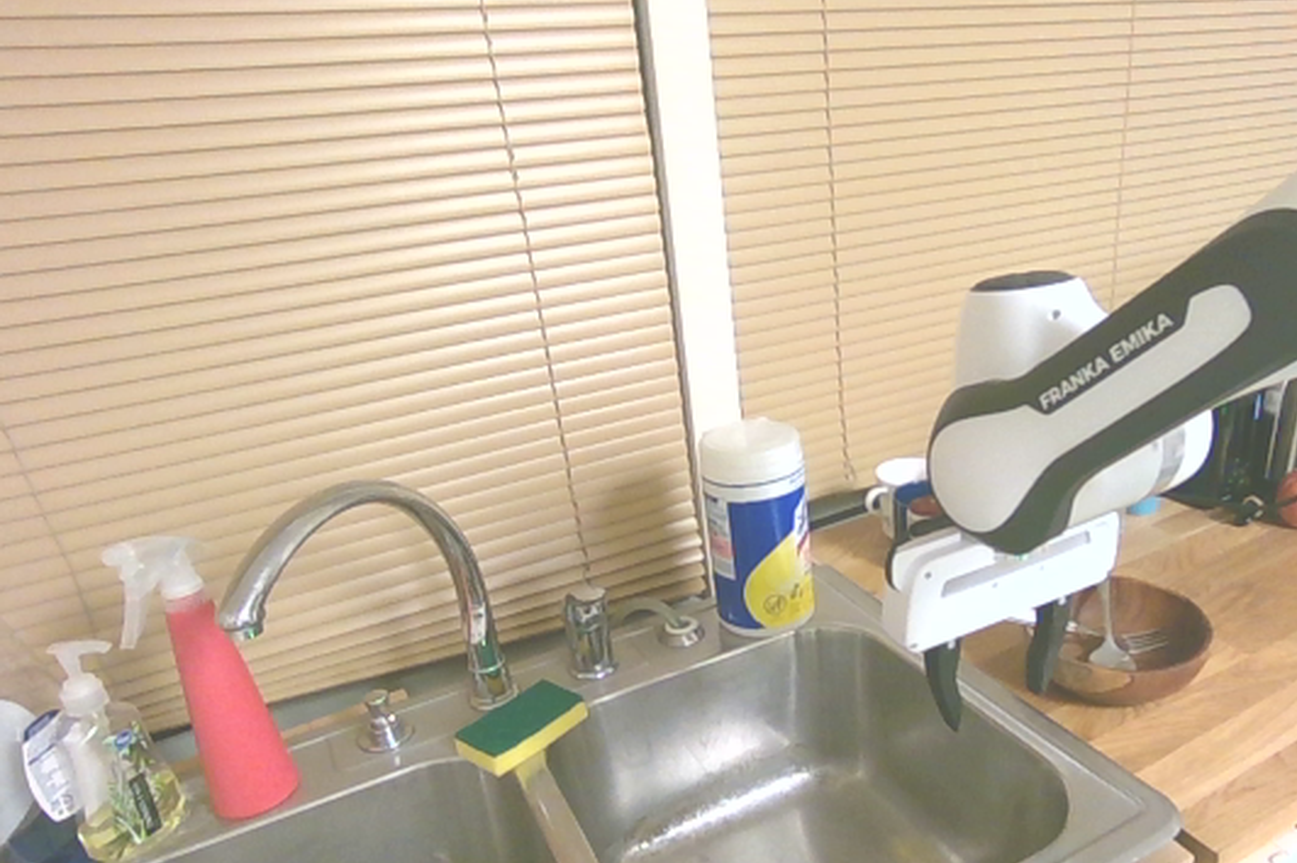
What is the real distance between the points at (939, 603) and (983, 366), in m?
0.173
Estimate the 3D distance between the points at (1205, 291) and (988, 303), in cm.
20.8
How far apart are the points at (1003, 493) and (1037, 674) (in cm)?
32.1
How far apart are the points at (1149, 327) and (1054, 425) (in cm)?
7.1
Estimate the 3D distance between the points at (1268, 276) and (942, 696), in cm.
44.1
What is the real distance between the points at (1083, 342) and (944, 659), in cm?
32.0
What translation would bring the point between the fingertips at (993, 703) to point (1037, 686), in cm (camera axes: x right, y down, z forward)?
3.8, -1.2, 0.9
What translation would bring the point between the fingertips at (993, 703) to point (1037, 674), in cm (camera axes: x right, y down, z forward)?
3.7, -2.3, 0.5
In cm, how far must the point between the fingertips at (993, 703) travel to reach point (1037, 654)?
5.3
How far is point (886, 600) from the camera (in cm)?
69.9
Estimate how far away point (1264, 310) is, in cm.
40.0
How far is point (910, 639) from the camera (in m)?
0.690
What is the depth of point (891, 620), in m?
0.697
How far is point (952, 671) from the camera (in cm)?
73.2
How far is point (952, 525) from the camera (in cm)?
68.2
